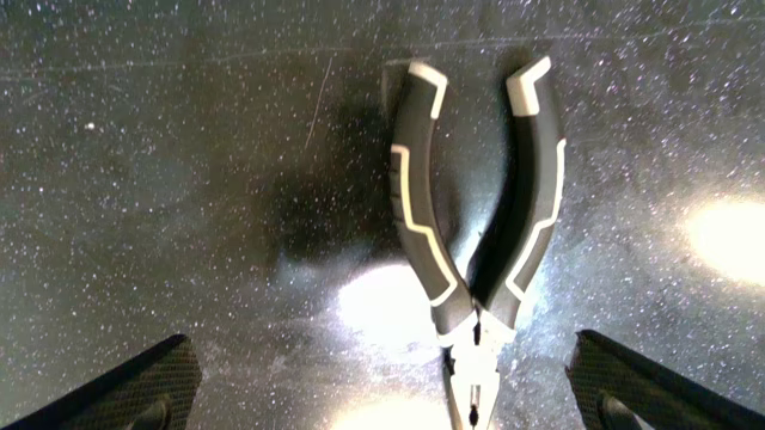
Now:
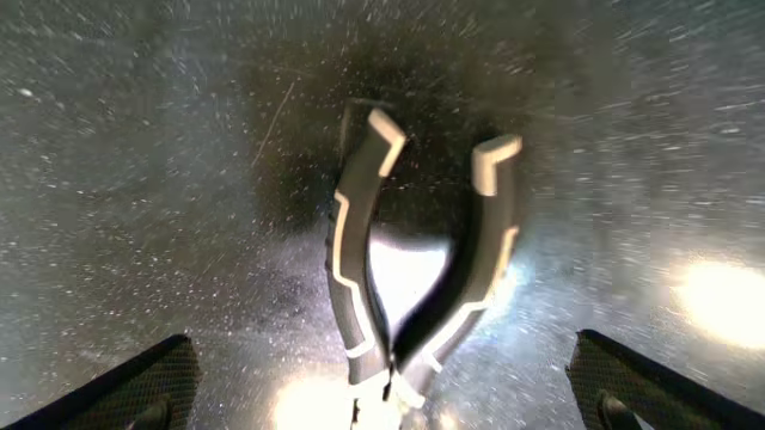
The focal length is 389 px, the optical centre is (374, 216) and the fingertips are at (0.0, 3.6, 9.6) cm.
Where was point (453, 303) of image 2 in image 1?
[524, 228]
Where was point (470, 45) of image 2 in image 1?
out of view
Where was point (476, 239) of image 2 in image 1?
[531, 159]
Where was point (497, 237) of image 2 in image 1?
[550, 150]
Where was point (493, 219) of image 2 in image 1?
[542, 134]
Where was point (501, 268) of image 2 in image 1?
[560, 181]
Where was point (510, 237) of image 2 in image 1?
[561, 149]
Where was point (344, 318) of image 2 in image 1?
[424, 266]
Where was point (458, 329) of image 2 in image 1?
[533, 249]
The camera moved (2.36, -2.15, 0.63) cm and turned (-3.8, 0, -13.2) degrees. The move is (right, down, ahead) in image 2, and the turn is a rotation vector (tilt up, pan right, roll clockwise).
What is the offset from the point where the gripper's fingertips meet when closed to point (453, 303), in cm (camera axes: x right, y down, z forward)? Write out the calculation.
In image 1: (524, 228)
Lens distortion: small
Without the rotation = (524, 228) rotated by (3.8, 0, 13.2) degrees = (520, 236)
Disparity in x = 520 - 453 = 67 px
Pixels from centre = 520 - 374 = 146 px
Depth = (focal length * move right - pixels from centre * move ahead) / disparity = (389 * 2.36 - 146 * 0.63) / 67 = (918.04 - 91.98) / 67 = 826.06 / 67 = 12.3 cm
Right of the camera = (x - centre x) * depth / focal length = (453 - 374) * 12.3 / 389 = 2.5 cm
Down from the camera = (y - centre y) * depth / focal length = (303 - 216) * 12.3 / 389 = 2.8 cm
From the fingertips = (right, down, depth) - fingertips = (2.5, 2.8, 12.3) - (0.0, 3.6, 9.6) = (2.5, -0.8, 2.7) cm
Between the fingers? no
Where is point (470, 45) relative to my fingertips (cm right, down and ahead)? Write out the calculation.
In image 1: out of view, so can't triangulate
Depth by eye ~ 11.3 cm
Right of the camera = (x - centre x) * depth / focal length = (470 - 374) * 11.3 / 389 = 2.8 cm
Down from the camera = (y - centre y) * depth / focal length = (45 - 216) * 11.3 / 389 = -5.0 cm
From the fingertips = (right, down, depth) - fingertips = (2.8, -5.0, 11.3) - (0.0, 3.6, 9.6) = (2.8, -8.6, 1.7) cm
Between the fingers? no
